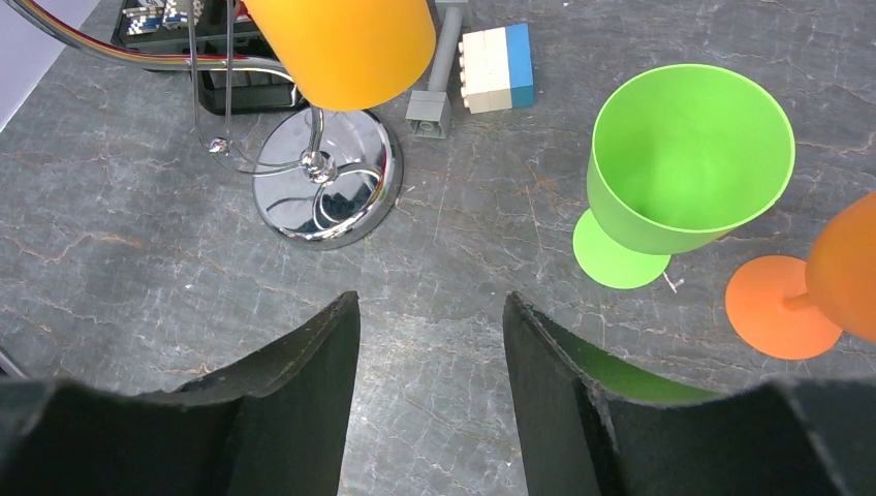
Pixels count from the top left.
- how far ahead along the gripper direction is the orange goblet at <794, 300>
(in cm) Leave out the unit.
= 8.7
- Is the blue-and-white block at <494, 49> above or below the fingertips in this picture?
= Above
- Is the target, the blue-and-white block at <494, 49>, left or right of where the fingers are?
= right
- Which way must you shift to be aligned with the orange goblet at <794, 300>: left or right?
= right
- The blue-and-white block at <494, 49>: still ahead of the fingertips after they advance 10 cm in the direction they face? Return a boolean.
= True
